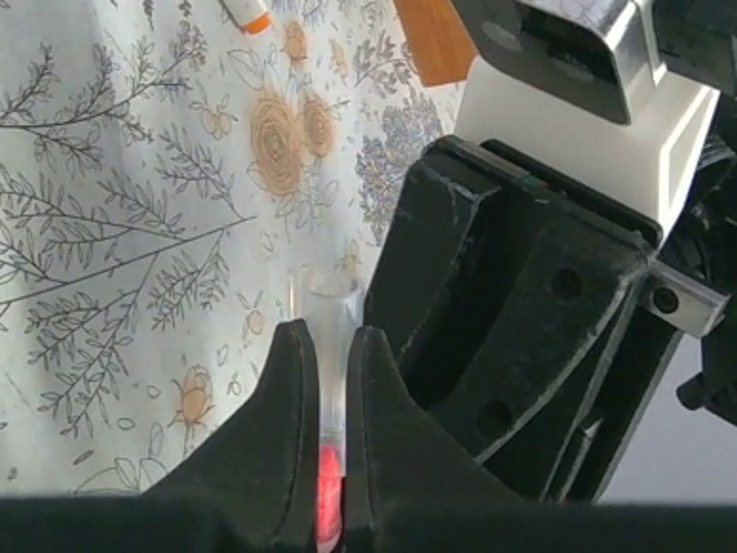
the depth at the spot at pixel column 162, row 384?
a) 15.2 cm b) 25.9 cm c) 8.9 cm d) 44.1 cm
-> b)
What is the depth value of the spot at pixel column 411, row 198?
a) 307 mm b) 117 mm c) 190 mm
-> c)
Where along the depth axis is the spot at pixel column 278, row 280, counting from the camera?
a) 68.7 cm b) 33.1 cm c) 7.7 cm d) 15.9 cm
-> b)
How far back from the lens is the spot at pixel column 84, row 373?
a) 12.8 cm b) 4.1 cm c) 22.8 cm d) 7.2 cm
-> c)
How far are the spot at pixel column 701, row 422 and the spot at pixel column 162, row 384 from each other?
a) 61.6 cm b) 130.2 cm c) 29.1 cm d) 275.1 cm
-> a)
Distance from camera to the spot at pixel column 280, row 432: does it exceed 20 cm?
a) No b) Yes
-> a)
